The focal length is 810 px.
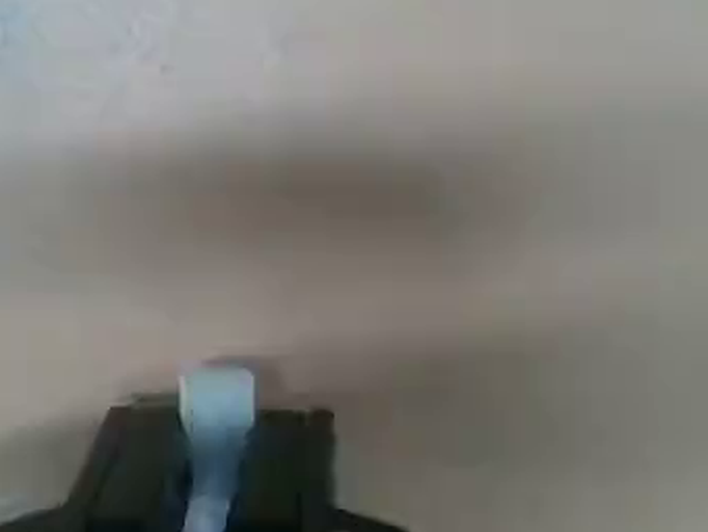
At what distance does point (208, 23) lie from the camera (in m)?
0.163

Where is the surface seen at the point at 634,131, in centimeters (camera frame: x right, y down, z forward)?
(6.1, -2.9, 18.0)

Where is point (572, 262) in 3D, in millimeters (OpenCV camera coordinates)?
(48, -1, 184)

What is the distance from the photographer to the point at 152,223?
0.557ft

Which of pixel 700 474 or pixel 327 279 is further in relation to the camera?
pixel 700 474

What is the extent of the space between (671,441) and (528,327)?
4.4cm

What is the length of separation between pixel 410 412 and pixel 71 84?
104 mm

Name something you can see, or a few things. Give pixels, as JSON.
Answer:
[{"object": "purple marker", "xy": [214, 526]}]

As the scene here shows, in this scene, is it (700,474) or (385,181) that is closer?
(385,181)

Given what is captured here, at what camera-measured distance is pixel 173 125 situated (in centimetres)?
16.6

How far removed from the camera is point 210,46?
164 mm

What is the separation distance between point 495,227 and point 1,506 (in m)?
0.127

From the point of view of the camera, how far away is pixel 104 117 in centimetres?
16.4

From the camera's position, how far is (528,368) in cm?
18.8

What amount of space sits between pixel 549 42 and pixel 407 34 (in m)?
0.030

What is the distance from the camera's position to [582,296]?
18.6 centimetres

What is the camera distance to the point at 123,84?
0.535 feet
